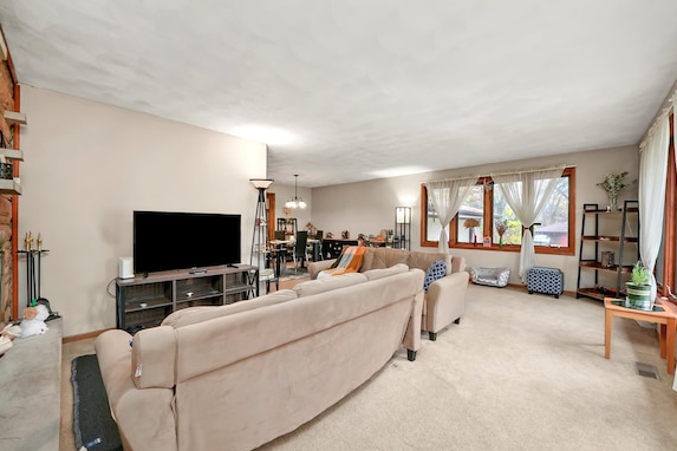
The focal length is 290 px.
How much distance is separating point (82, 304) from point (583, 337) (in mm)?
5411

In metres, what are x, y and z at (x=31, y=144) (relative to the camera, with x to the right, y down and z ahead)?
(-2.96, -0.78, 2.94)

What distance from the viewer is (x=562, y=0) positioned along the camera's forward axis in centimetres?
159

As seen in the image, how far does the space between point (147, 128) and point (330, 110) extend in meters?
2.21

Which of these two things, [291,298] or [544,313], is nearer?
[291,298]

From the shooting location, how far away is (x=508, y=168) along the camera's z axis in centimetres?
558

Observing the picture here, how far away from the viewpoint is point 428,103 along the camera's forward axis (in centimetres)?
303

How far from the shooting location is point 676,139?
7.31 feet

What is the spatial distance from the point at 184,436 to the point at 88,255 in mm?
2838

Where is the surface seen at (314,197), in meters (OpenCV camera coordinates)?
(-0.76, -0.93, 9.83)

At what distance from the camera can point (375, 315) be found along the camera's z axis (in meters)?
2.13

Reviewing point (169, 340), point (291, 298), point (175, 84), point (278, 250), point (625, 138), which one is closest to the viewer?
point (169, 340)

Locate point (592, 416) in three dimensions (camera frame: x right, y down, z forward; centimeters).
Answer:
(166, 125, 182)

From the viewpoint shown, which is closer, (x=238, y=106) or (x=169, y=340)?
(x=169, y=340)

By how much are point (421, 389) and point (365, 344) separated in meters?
0.57

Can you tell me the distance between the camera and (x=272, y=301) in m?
1.63

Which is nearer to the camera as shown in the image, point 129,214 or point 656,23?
point 656,23

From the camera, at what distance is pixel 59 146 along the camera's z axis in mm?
3062

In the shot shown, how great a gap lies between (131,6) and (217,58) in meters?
0.60

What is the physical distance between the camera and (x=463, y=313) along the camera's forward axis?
378 cm

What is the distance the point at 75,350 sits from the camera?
2936 millimetres

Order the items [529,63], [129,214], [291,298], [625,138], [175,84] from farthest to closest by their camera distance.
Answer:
1. [625,138]
2. [129,214]
3. [175,84]
4. [529,63]
5. [291,298]

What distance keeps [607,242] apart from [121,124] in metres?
7.17
